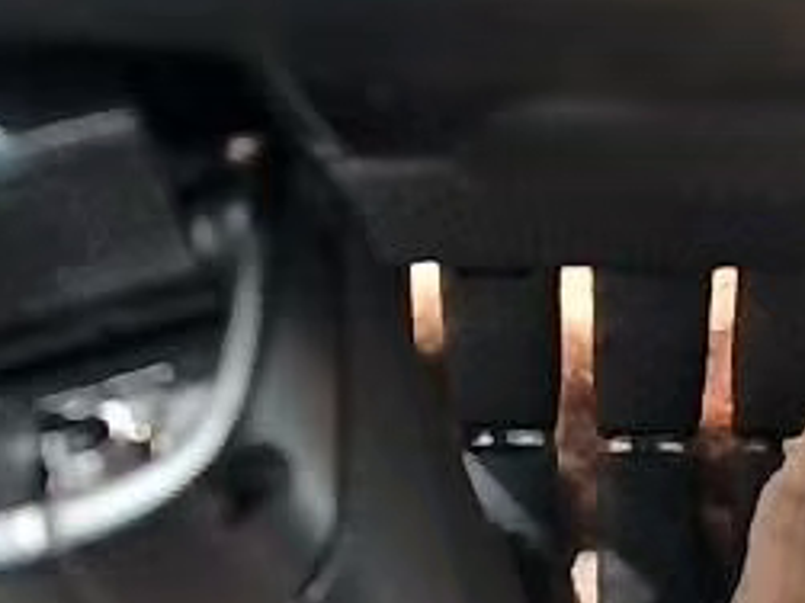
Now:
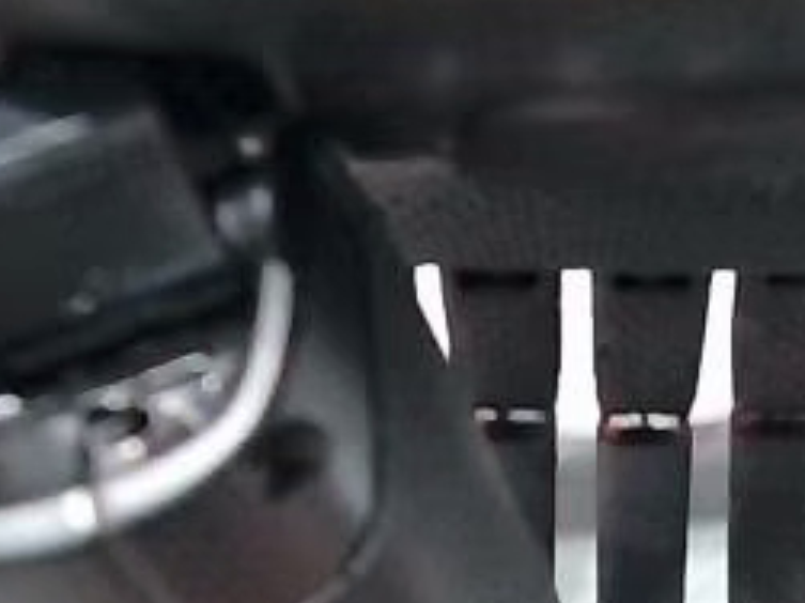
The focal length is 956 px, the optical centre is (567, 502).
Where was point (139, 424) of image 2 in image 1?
moved
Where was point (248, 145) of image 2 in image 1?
on the gripper
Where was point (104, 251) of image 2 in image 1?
on the gripper
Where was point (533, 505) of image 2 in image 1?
on the gripper
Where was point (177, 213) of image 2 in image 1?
on the gripper
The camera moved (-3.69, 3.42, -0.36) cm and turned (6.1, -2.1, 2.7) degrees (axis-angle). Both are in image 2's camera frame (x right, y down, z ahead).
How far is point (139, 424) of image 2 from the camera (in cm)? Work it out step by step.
Match in image 1: it moved, so can't triangulate
Estimated depth: about 5.8 cm
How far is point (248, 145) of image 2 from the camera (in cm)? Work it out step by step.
Match in image 1: it moves with the camera, so can't triangulate
Estimated depth: about 5.8 cm
